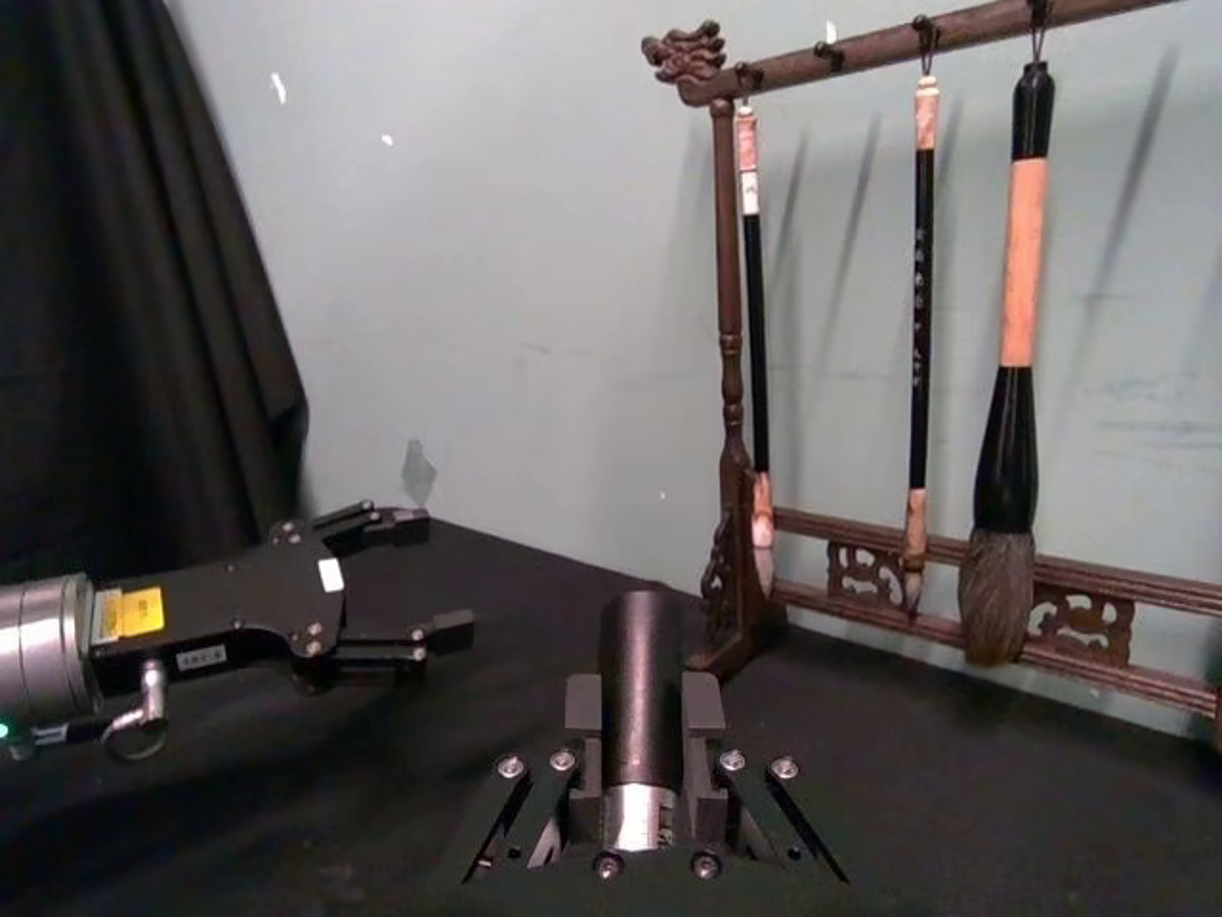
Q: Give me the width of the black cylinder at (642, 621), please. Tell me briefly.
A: That'd be about 1.6 cm.
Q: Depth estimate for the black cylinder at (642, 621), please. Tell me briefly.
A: It's about 16.4 cm away.
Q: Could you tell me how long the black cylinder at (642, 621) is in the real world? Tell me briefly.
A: It measures roughly 4.1 cm.
